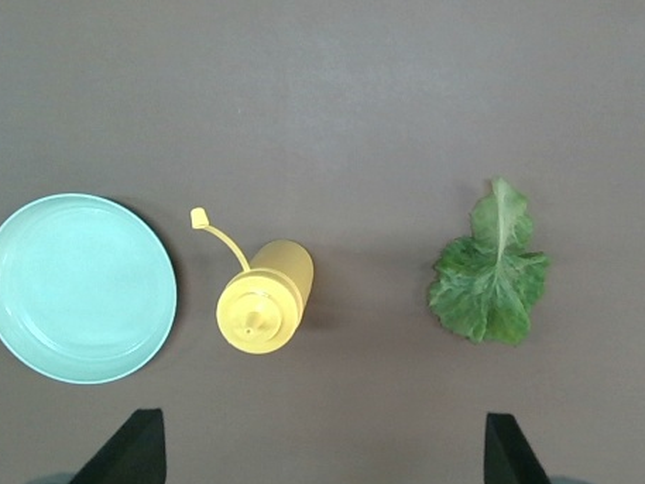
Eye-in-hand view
Horizontally in the image, the green lettuce leaf @ <490, 289> is, relative to the yellow squeeze bottle @ <264, 297>, to the right.
direction to move the mint-green plate @ <76, 289> to reach the yellow squeeze bottle @ <264, 297>, left or right: right
